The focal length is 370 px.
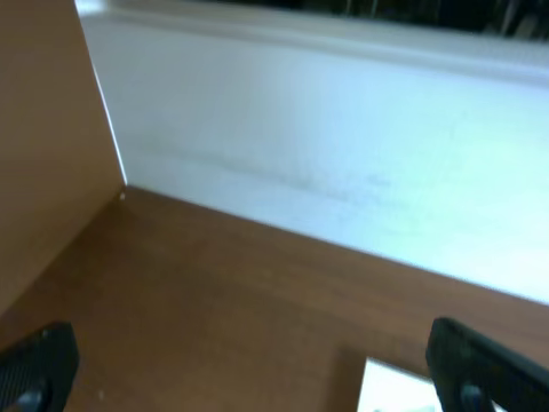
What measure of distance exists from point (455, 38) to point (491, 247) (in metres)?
0.332

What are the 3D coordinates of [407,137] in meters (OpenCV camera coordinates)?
(0.187, -0.096, 0.534)

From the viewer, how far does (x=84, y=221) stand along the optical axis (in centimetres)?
73.0

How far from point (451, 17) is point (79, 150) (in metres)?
0.666

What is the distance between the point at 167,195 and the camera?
0.807 meters

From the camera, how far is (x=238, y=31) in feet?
1.706

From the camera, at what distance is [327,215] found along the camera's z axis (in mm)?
682

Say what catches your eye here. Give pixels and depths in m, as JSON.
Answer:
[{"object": "white wall", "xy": [368, 126], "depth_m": 0.543}]

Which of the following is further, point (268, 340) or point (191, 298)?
point (191, 298)

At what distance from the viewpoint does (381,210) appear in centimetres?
63.4

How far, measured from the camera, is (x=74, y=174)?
67.8 cm

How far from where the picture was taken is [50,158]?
0.619 m

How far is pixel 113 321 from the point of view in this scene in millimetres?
591

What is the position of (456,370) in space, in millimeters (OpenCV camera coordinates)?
(41, 37, 84)

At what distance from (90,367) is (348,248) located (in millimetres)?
479

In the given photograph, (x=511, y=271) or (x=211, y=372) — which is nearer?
(x=211, y=372)

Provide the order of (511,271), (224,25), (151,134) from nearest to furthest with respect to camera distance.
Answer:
(224,25), (511,271), (151,134)

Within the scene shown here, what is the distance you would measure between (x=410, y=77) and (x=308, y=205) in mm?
282
